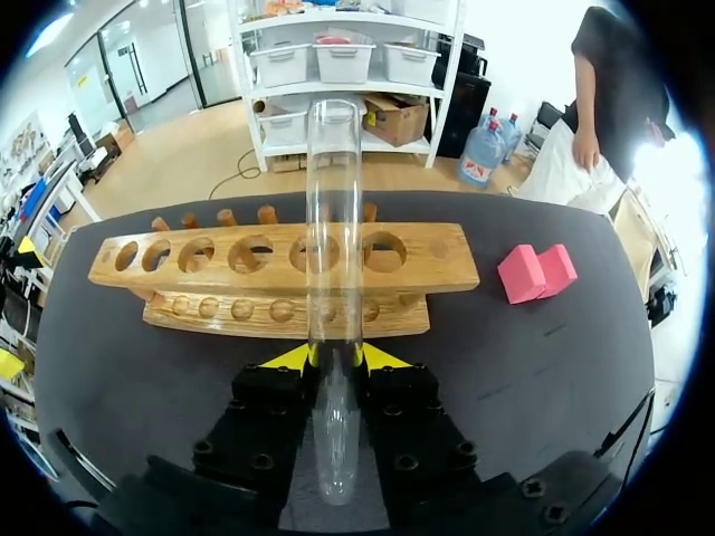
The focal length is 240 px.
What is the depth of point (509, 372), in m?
0.144
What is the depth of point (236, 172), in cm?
148.6
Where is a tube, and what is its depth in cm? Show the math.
Pixel: (333, 192)
Endpoints: (307, 302), (361, 302)
Size in pixels = 361 - 307 = 54 px
True size ≈ 2.1 cm
Distance from the camera = focal length * true size / size in pixels = 240 * 2.1 / 54 = 9.3 cm
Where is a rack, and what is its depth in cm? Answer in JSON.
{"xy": [378, 84], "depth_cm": 98.0}
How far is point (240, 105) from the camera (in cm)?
221.2
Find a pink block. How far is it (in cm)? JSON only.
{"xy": [520, 270], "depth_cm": 16.3}
